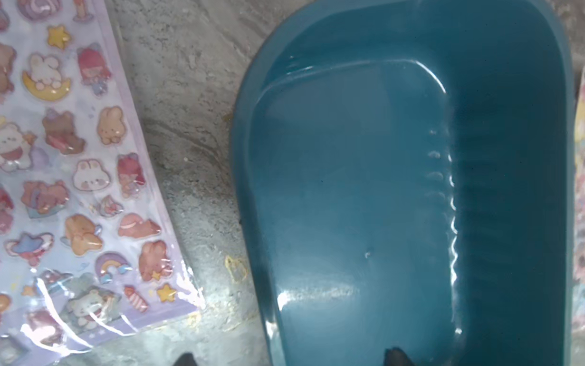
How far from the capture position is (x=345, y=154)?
0.182m

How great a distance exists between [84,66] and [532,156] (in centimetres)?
22.1

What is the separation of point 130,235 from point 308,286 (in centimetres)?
9.9

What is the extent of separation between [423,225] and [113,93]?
0.188 m

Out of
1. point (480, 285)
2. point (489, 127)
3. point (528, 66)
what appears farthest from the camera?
point (480, 285)

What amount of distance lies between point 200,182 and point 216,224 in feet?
0.074

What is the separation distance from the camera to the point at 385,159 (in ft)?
0.626

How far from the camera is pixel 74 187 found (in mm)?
142

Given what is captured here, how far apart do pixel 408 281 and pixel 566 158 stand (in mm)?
107

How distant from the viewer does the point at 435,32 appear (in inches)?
6.26

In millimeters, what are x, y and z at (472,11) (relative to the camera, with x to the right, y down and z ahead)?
(77, -69, 137)

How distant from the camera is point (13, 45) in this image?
127mm

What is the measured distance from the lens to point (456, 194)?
0.213m

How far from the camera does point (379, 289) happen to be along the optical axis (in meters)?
0.205

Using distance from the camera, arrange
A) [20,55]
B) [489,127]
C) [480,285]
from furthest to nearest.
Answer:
1. [480,285]
2. [489,127]
3. [20,55]

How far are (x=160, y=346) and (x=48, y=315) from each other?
0.053m

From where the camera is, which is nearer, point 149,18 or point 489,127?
point 149,18

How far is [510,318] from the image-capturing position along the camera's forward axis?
0.200 m

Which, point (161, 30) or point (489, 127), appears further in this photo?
point (489, 127)

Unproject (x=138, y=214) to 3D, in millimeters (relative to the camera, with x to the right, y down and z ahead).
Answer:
(-72, 14, 150)

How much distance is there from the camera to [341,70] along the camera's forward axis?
174 mm

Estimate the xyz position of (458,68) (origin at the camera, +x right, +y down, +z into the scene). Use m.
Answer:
(0.094, -0.061, 0.182)
